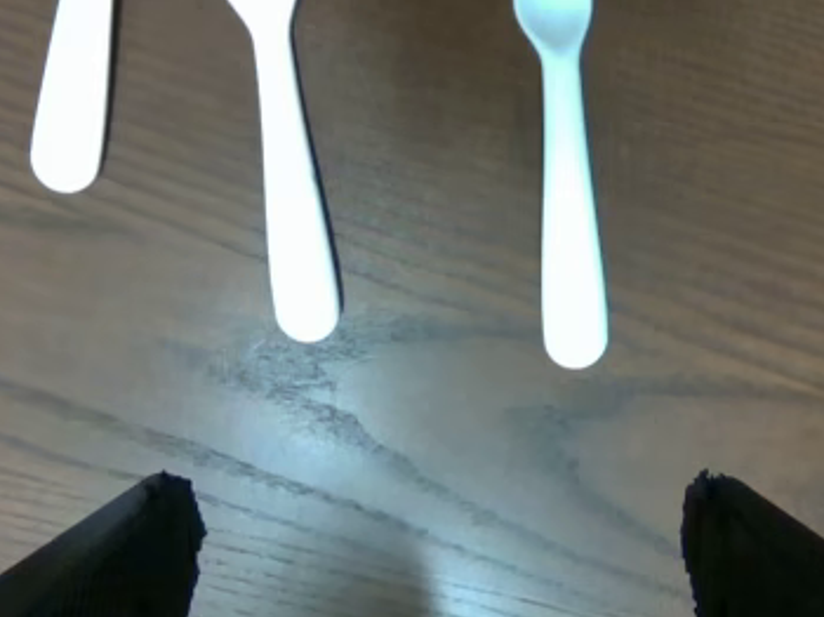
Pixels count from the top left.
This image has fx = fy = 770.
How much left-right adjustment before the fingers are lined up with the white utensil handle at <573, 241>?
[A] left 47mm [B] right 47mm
B
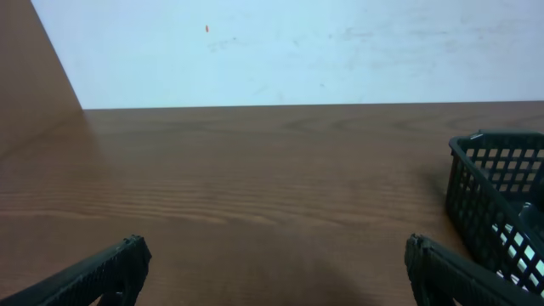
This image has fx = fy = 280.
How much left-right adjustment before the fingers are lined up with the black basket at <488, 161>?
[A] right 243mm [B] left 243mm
A
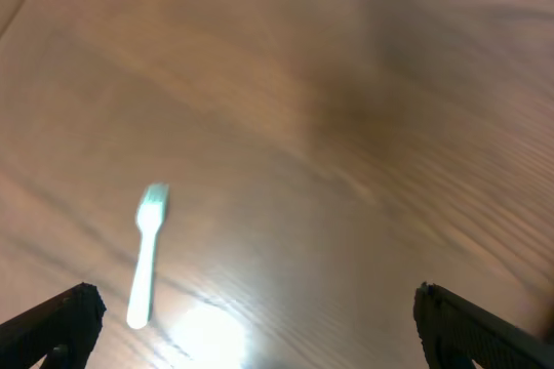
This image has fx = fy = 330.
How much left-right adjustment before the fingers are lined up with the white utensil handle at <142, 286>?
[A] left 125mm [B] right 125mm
A
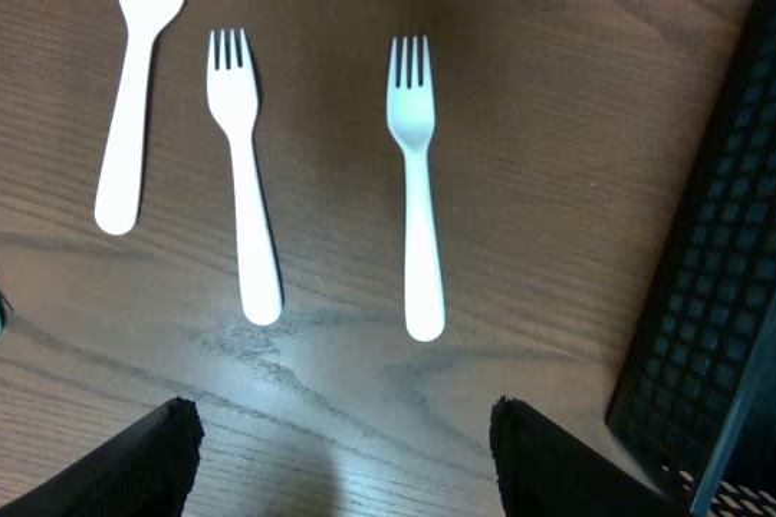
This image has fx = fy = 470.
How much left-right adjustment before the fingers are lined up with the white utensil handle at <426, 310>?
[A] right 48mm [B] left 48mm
A
